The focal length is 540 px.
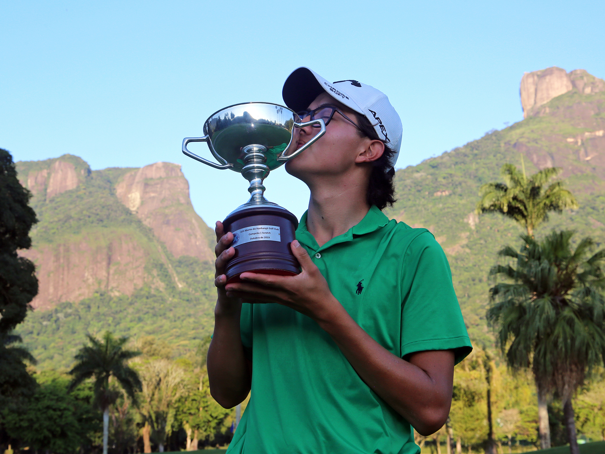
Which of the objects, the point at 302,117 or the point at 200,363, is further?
the point at 200,363

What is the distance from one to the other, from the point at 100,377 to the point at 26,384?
21876 millimetres

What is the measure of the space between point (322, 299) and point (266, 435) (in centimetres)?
50

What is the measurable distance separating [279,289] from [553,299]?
19.6m

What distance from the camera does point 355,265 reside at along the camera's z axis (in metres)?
1.96

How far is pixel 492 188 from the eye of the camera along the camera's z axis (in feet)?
91.1

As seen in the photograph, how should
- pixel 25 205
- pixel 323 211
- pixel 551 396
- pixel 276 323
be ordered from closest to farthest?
1. pixel 276 323
2. pixel 323 211
3. pixel 551 396
4. pixel 25 205

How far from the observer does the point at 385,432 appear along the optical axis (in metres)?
1.66

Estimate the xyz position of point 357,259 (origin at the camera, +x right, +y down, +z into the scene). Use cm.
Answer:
(20, 12, 198)

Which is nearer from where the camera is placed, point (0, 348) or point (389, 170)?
point (389, 170)

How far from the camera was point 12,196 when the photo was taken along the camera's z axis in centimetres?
2235

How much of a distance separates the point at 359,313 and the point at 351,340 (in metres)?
0.18

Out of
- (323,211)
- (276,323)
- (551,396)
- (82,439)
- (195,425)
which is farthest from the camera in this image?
(195,425)

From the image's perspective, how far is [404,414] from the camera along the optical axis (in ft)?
5.60

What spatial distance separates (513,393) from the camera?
5807 centimetres

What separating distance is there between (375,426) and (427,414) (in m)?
0.18

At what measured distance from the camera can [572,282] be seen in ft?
62.2

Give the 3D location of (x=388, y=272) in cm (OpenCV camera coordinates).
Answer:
(30, 16, 188)

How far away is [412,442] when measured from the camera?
1802 mm

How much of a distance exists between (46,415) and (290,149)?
48.6 meters

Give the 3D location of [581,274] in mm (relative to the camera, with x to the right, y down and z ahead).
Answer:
(9678, 1654, 18670)

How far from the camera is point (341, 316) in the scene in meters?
1.66

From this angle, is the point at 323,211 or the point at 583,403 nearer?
the point at 323,211
